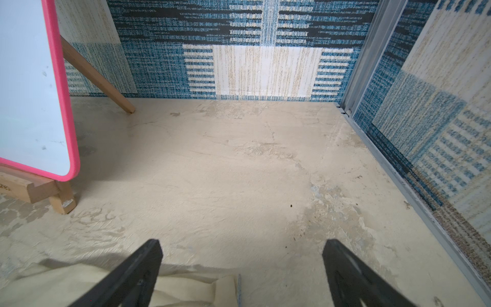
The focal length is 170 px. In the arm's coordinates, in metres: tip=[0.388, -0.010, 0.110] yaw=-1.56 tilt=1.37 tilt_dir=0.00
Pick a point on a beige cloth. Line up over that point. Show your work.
Beige cloth: pixel (45, 287)
Where the gripper would land: (240, 303)
Error right in the picture ≈ -0.181 m
Error up in the picture ≈ 0.009 m
Picture right, in the arm's axes = (cos(yaw), sin(yaw)) = (cos(-1.56), sin(-1.56)) = (0.011, -1.000)
Picture up, in the arm's axes = (-sin(yaw), cos(yaw)) = (1.000, 0.011)
Move = error right · picture right + error up · picture up = -0.181 · (0.011, -1.000) + 0.009 · (1.000, 0.011) = (0.007, 0.181) m
Goal = tip + move = (0.388, -0.010) + (0.007, 0.181) = (0.395, 0.171) m
Distance to move = √(0.007² + 0.181²) = 0.181 m
Lined up to begin with (within 0.02 m)? 0.181 ≥ 0.02, so no
